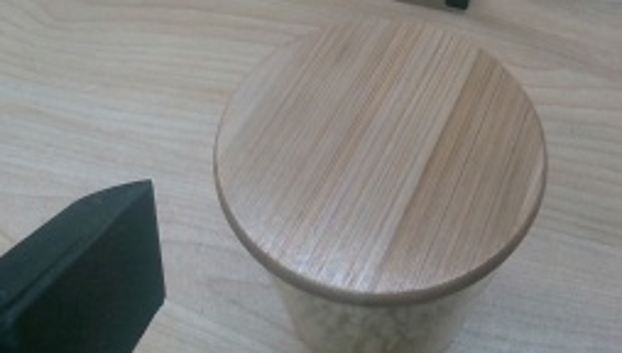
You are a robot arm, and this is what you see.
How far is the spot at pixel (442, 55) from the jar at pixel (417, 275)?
0.052 meters.
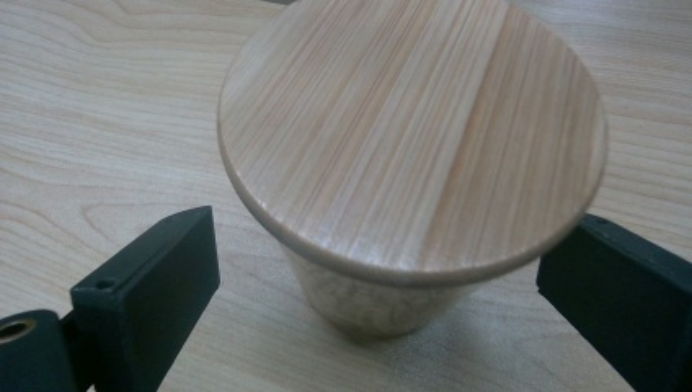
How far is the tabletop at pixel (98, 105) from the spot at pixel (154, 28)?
0.058 meters.
